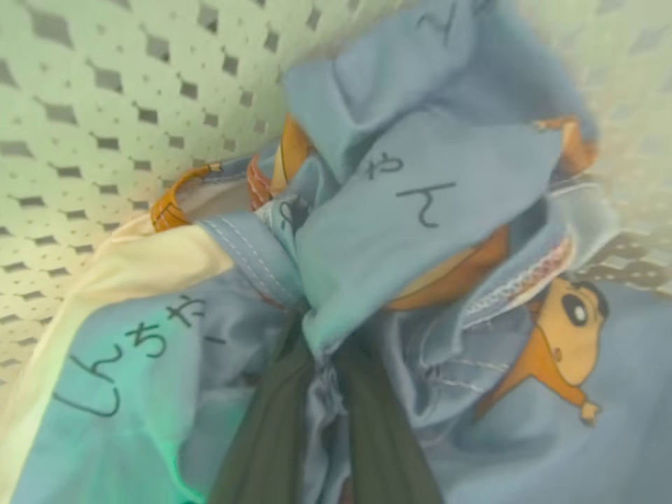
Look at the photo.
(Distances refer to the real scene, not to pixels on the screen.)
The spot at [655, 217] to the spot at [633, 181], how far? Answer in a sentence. The distance from the spot at [655, 217] to the spot at [633, 181] is 0.8 inches.
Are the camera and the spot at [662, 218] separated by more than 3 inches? Yes
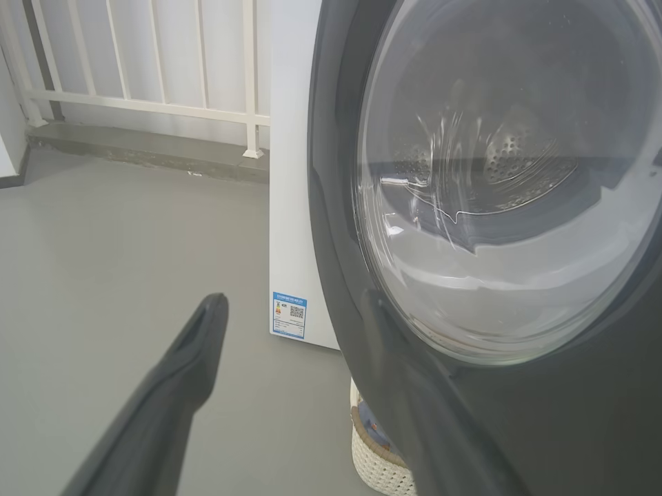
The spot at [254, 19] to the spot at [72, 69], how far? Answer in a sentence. The distance from the spot at [254, 19] to the spot at [72, 69] is 29.8 inches.
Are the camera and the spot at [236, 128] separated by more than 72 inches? No
